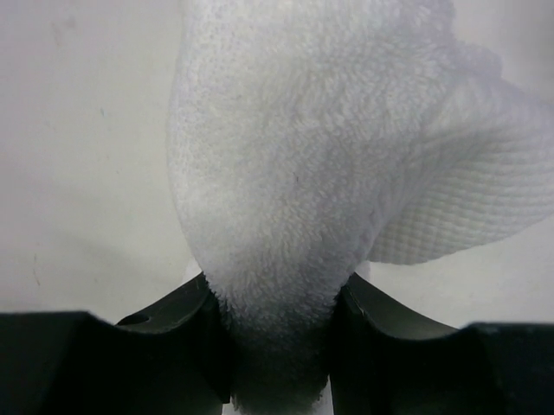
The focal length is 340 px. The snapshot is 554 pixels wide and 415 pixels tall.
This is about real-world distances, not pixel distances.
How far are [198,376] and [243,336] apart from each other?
1.08 inches

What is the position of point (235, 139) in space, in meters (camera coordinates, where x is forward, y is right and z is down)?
(0.082, -0.012, -0.018)

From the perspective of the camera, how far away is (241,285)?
0.291 feet

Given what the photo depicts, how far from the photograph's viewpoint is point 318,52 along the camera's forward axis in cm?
7.8

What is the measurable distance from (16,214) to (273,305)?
0.478 m

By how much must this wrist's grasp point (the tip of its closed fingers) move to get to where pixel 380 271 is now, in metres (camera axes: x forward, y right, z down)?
(0.169, 0.092, 0.037)

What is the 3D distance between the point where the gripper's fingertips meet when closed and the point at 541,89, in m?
0.249

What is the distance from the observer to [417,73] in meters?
0.083

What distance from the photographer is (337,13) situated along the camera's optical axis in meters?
0.077

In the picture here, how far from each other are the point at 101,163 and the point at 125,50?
123 mm

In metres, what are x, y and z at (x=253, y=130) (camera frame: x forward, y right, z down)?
(0.080, -0.007, -0.020)

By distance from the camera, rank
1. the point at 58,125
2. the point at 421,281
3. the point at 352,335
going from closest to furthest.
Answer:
1. the point at 352,335
2. the point at 421,281
3. the point at 58,125

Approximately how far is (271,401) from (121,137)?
336mm

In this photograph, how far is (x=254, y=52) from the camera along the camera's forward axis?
79 mm

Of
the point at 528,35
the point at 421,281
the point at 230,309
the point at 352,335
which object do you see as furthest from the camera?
the point at 421,281

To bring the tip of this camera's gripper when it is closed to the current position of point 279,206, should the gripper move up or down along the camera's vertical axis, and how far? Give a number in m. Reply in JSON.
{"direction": "up", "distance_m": 0.020}

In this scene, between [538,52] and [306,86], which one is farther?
[538,52]

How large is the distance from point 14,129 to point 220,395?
17.95 inches

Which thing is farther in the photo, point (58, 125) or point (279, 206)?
point (58, 125)

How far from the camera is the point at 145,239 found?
0.382m

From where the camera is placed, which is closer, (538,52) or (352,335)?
(352,335)

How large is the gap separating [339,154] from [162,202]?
1.044 ft

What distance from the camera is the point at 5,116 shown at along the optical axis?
15.62 inches

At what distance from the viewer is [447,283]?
30.4 centimetres

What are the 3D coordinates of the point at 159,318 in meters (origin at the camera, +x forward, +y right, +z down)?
(0.072, -0.026, 0.022)

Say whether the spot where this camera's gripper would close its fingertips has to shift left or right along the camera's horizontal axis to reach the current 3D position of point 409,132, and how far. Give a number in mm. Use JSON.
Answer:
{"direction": "right", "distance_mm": 33}

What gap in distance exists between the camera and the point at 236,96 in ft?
0.264
